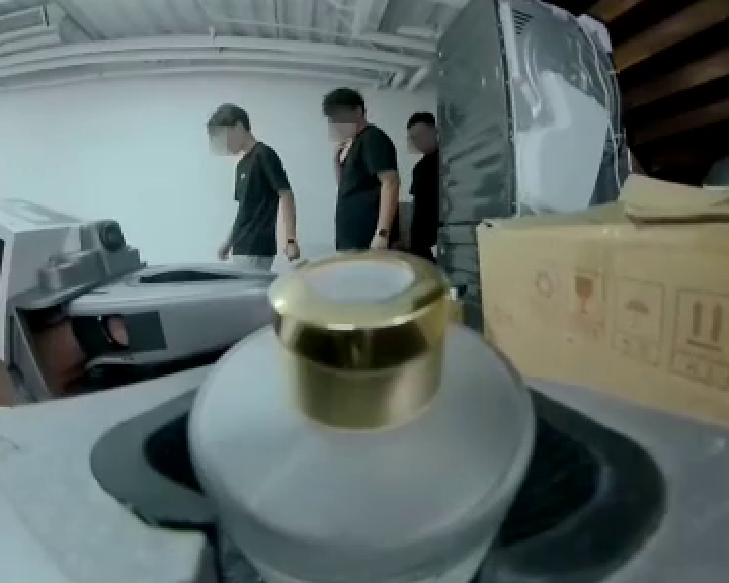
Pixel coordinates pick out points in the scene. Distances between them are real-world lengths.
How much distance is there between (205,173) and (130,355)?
279.2 cm

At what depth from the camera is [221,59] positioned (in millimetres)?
2080

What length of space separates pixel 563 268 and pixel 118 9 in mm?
3433

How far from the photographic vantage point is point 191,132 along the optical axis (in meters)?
2.278

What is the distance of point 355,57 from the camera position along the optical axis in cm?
205.6

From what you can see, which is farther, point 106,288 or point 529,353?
point 529,353

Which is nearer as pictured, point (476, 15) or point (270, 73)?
point (476, 15)

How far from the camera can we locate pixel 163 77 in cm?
209.8

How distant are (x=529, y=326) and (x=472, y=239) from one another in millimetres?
709

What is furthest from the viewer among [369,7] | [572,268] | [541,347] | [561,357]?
[369,7]

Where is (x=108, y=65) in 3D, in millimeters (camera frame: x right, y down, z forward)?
(-2500, -1950, 1860)

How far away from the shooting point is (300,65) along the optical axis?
224.0 centimetres

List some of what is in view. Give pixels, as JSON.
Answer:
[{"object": "bottle", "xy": [365, 488]}, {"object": "gold cap", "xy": [363, 343]}]

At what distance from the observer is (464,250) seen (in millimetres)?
1086

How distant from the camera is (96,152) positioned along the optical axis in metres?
2.098

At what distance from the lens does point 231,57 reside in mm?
1958

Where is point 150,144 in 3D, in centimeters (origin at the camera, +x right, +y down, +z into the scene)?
(-196.5, -121.7, 221.4)

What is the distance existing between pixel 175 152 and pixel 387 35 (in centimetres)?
212.8
